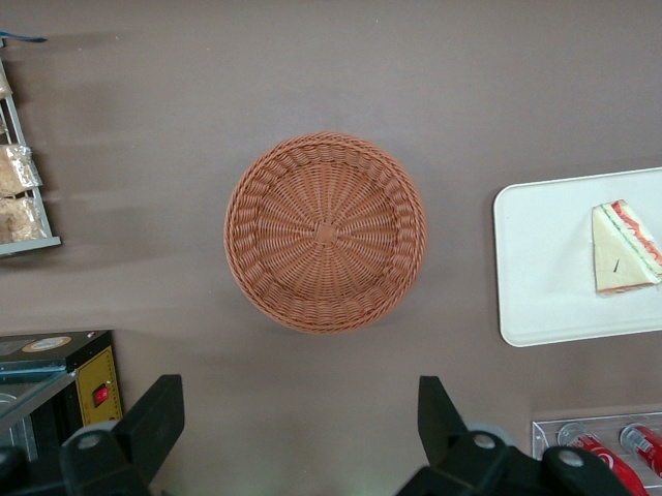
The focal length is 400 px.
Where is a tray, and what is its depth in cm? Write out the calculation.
Location: (550, 304)
Edges: (572, 178), (591, 336)
Size in the image = √((591 − 572)² + (336 − 178)²) = 159 px
True size ≈ 26.2 cm
Distance from the camera = focal length × true size ÷ size in the image = 400 × 26.2 ÷ 159 = 65.9 cm
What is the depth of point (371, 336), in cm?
66.0
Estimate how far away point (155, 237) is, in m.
0.635
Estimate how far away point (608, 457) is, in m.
0.644
